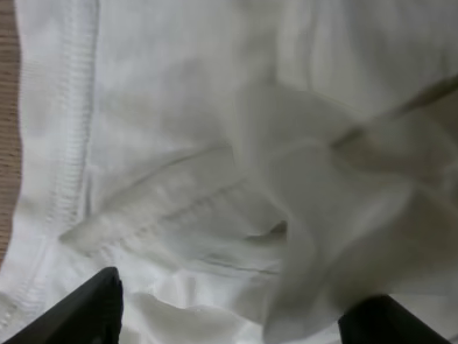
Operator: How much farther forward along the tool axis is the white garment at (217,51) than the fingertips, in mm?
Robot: 38 mm.
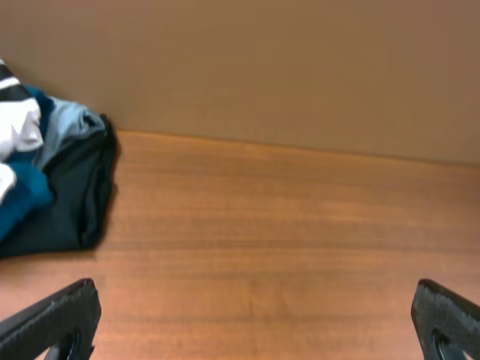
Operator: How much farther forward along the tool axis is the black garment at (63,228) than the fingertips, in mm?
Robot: 217 mm.
